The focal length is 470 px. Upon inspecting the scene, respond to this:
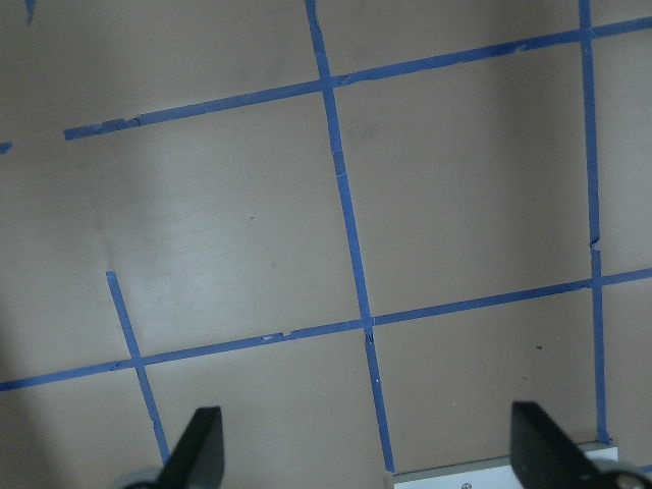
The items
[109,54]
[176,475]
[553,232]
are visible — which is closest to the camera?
[176,475]

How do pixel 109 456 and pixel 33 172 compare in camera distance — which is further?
pixel 109 456

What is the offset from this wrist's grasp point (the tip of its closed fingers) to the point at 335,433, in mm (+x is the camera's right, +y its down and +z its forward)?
(-3, 152, 365)

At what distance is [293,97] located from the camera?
438 mm

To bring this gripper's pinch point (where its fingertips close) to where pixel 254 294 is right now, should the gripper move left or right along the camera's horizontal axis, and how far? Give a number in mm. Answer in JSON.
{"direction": "left", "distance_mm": 87}

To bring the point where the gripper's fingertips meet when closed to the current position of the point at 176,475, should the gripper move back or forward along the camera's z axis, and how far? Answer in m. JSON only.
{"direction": "back", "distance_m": 0.050}

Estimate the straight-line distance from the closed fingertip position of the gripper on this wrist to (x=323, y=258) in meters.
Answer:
0.319

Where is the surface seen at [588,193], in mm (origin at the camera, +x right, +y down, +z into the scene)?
(253, -50, 461)

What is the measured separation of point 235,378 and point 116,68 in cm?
32.7

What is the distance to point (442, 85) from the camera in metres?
0.436

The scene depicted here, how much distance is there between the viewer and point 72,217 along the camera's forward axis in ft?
1.525

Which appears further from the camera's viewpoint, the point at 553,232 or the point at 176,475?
the point at 553,232

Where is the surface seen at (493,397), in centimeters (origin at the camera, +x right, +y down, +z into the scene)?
(18.0, 16.7, 51.5)

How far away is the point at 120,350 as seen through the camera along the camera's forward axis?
0.500 meters

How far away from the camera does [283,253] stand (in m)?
0.475

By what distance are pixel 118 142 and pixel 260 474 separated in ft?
1.273

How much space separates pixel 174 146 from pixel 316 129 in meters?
0.135

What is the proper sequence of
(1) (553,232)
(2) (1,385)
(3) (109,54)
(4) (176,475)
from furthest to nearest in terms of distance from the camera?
1. (2) (1,385)
2. (1) (553,232)
3. (3) (109,54)
4. (4) (176,475)

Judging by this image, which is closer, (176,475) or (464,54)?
(176,475)

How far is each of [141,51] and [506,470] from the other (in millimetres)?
574

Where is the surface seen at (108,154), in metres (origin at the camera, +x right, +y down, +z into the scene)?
(-0.209, -0.086, 0.450)

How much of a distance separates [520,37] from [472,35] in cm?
4.4

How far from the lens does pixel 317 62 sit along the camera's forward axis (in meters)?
0.431

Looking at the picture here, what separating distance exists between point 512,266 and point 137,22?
0.423 metres

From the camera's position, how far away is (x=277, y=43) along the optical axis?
0.426m

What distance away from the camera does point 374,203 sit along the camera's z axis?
462 millimetres

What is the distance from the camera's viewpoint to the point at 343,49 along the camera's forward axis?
428mm
